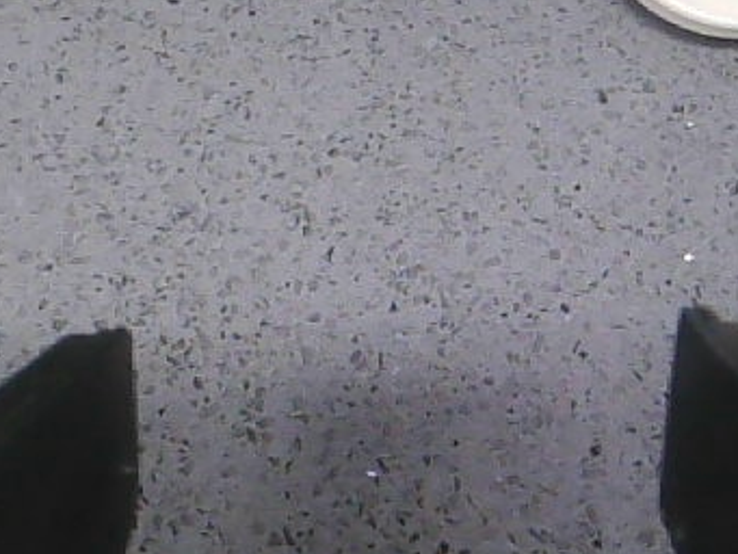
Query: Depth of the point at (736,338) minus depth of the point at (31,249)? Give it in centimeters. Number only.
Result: -13.9
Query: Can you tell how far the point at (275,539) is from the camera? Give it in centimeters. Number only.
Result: 22.8
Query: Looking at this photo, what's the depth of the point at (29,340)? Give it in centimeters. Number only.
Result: 23.8
